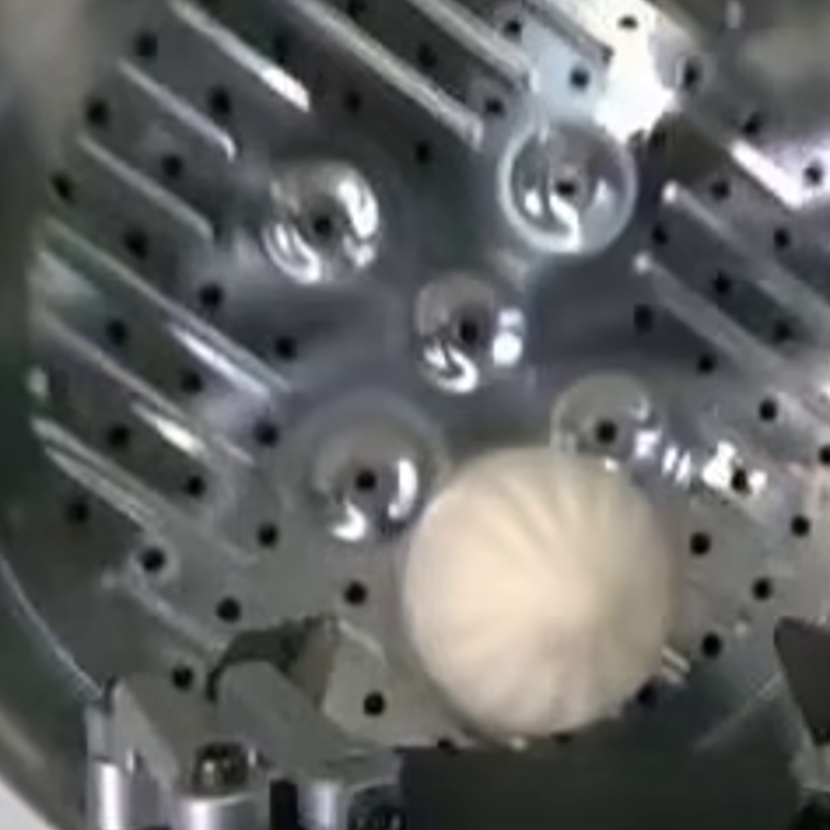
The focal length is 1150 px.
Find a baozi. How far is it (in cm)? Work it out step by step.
Location: (548, 593)
Opposite edges: (399, 618), (677, 562)
Size in pixels = √((677 - 399)² + (618 - 562)²) = 284 px
Actual size ≈ 7.9 cm
Distance = focal length × actual size / size in pixels = 1150 × 7.9 / 284 = 32.0 cm
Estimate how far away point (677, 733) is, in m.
0.350
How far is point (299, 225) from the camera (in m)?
0.322
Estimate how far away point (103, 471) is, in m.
0.312
